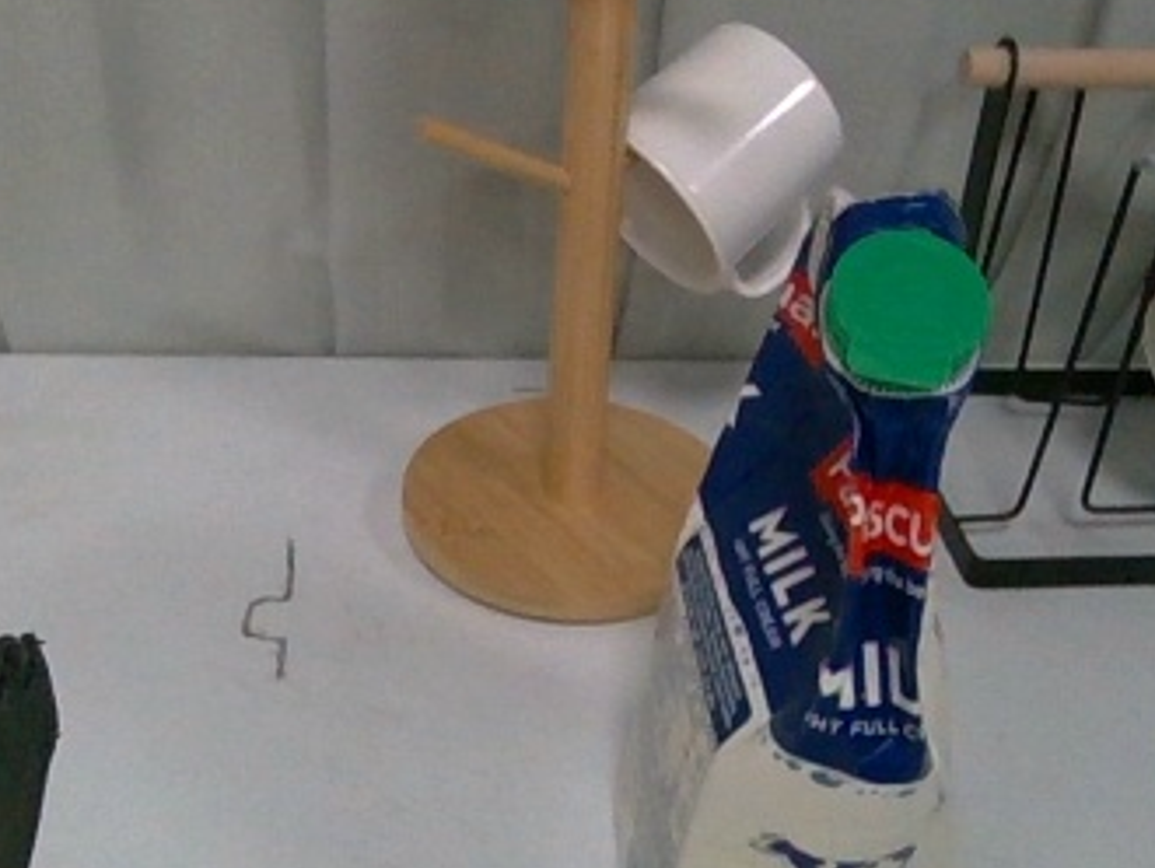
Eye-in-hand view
Estimate the round green screw cap's real width, not how big it looks in the image. Report lengths in cm. Answer in JSON.

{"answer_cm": 3.0}

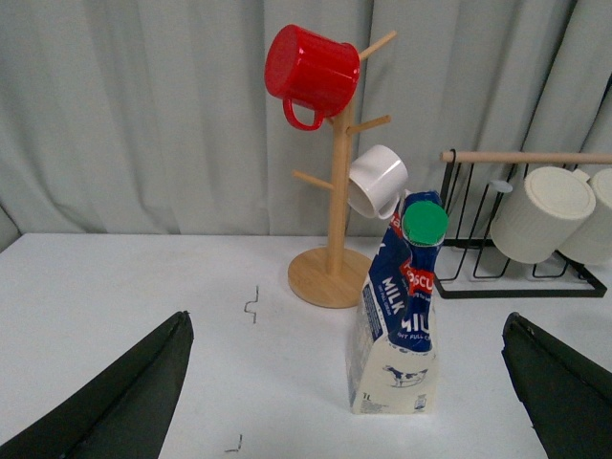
Estimate the cup seen at x=311, y=72's real width, not how big it looks in the image. Report lengths in cm. Answer in JSON.

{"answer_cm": 9.0}

